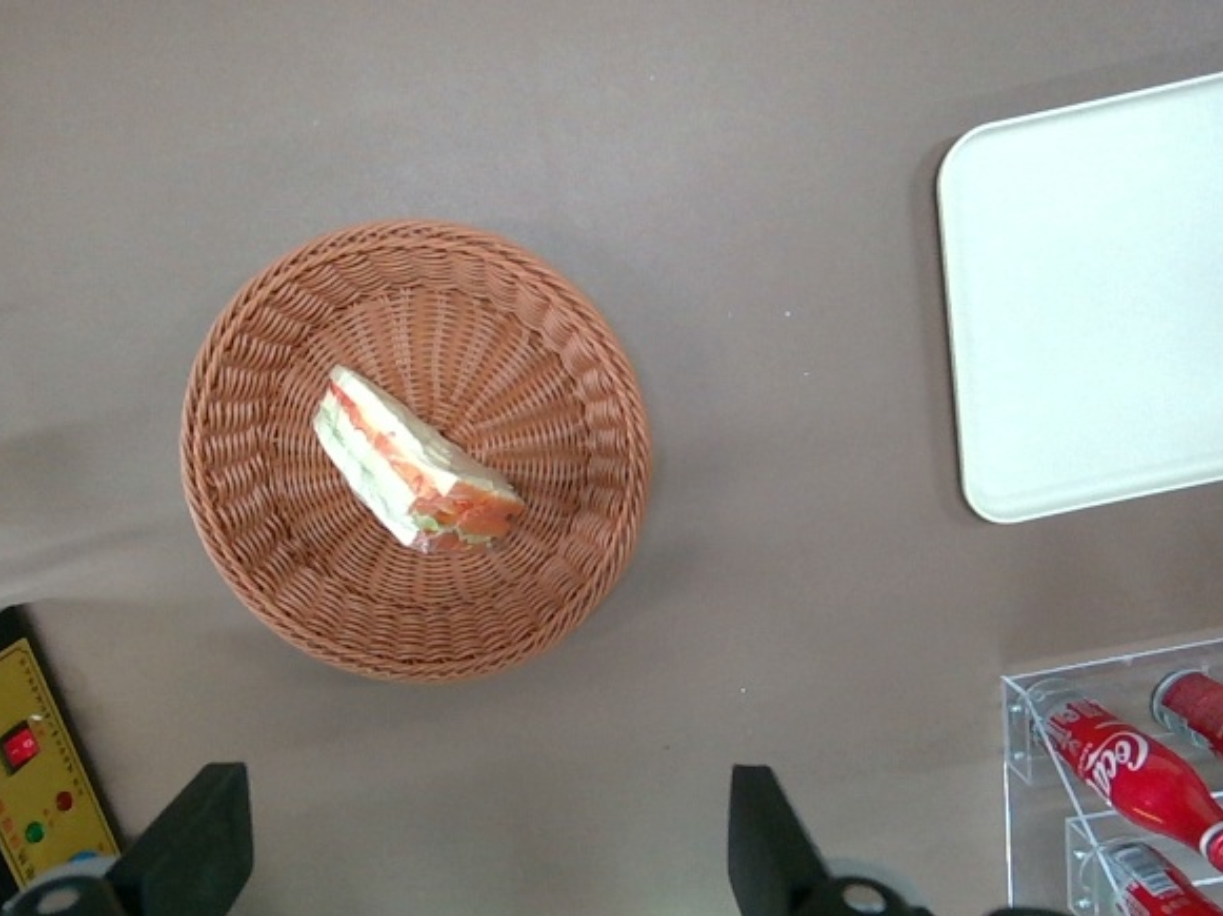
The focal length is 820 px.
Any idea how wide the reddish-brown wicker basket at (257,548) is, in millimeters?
290 millimeters

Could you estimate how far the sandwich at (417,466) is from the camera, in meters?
0.454 meters

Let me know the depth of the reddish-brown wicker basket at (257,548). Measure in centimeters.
54.1 centimeters

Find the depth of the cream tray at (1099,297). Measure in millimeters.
543 millimeters

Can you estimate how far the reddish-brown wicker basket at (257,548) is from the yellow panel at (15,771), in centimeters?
21.6 centimeters

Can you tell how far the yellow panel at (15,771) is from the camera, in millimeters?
534 millimeters

